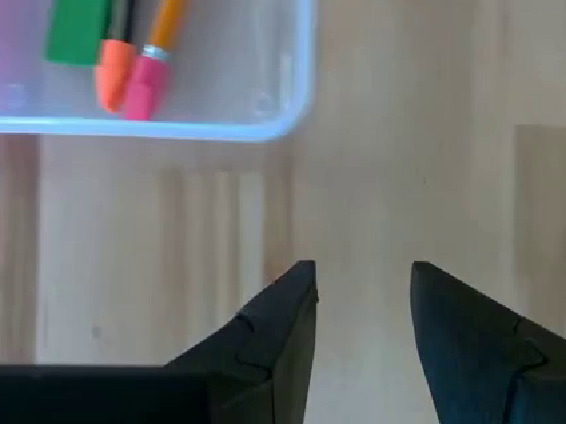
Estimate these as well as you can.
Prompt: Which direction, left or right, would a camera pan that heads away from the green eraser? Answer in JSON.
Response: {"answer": "right"}

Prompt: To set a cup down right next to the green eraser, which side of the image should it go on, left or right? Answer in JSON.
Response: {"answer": "left"}

